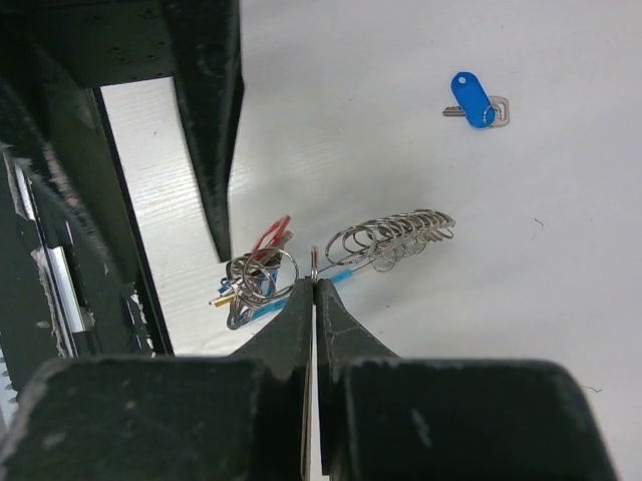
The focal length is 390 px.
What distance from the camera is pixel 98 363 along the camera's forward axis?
3.4cm

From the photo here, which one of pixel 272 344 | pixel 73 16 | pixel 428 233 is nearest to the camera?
pixel 272 344

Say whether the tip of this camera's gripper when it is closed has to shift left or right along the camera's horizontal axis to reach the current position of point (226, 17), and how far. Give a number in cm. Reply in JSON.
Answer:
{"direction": "left", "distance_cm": 2.2}

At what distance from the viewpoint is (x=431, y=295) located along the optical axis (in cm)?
30.7

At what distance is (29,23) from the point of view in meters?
0.111

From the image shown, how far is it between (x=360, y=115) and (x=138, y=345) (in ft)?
0.825

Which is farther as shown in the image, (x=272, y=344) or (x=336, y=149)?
(x=336, y=149)

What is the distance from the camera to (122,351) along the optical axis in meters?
0.304

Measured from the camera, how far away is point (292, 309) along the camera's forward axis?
109 mm

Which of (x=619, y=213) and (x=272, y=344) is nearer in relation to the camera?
(x=272, y=344)

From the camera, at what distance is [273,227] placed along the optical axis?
0.996 ft

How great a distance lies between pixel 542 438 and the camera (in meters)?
0.030

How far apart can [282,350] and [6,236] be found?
32.8 cm

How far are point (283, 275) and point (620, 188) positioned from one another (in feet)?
0.910

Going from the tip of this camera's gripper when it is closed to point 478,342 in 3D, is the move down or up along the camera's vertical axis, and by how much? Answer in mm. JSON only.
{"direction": "down", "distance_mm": 62}

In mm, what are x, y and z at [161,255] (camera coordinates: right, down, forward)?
(-126, 10, 309)

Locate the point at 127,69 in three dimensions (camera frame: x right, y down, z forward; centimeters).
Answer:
(-7.1, -6.4, 14.4)

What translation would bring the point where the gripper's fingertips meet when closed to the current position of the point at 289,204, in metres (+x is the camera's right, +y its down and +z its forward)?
(-0.023, -0.046, 0.160)

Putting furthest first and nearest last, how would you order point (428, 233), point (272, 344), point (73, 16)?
point (428, 233) → point (73, 16) → point (272, 344)

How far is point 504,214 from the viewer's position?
0.309 metres

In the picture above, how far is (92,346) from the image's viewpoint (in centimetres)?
30.4

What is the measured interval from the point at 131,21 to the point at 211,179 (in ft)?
0.175

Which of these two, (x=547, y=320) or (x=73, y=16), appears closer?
(x=73, y=16)

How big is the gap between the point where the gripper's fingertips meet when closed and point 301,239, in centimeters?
16.1

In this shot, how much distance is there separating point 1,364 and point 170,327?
0.439 feet

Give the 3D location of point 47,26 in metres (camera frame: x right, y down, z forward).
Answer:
(-0.080, -0.063, 0.113)

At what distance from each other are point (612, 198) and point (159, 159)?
36.2cm
